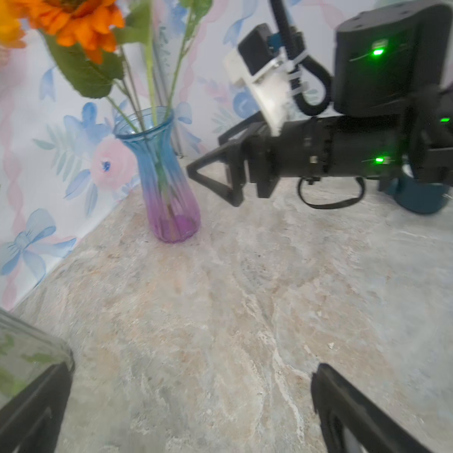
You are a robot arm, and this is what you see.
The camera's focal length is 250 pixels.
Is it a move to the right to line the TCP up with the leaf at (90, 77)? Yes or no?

No

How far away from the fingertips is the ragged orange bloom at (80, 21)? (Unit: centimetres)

22.4

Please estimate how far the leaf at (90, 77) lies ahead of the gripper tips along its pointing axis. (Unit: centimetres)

23.7

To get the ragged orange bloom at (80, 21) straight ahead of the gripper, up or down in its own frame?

up

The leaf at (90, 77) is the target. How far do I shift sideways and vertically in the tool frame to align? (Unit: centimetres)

10.2 to the left and 10.2 up

